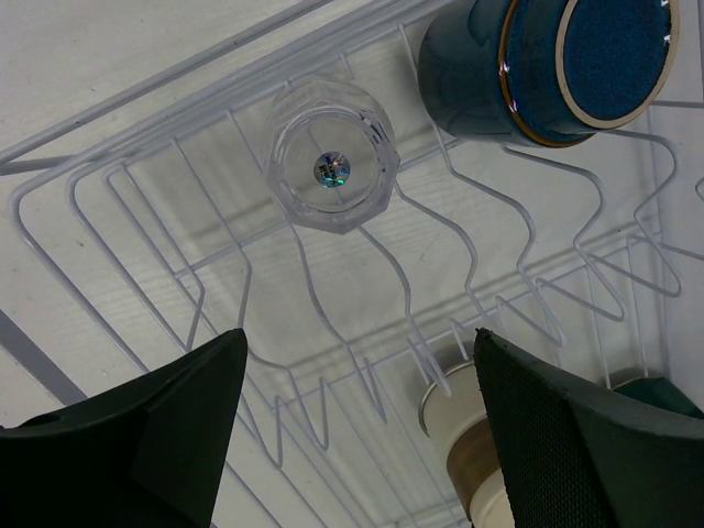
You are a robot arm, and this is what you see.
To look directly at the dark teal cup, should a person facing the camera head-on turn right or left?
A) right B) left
B
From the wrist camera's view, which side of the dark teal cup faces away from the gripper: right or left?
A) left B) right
B
